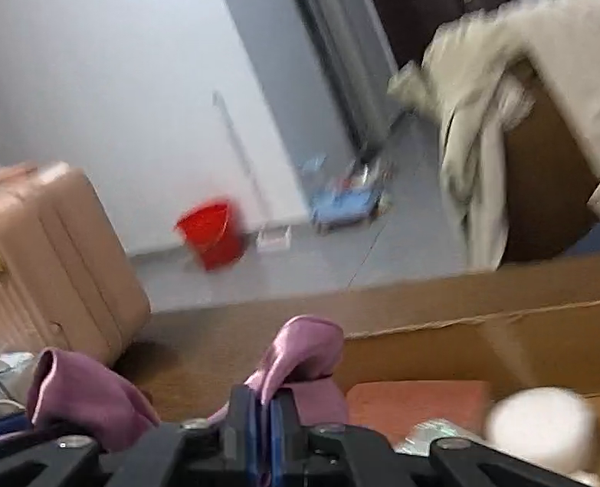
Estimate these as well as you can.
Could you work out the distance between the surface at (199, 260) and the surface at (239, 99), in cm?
89.4
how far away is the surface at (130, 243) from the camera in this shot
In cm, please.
350.9
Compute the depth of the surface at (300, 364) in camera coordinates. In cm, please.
15.4
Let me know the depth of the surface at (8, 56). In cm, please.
319.1
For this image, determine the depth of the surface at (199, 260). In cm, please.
305.6
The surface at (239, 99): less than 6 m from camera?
Yes.
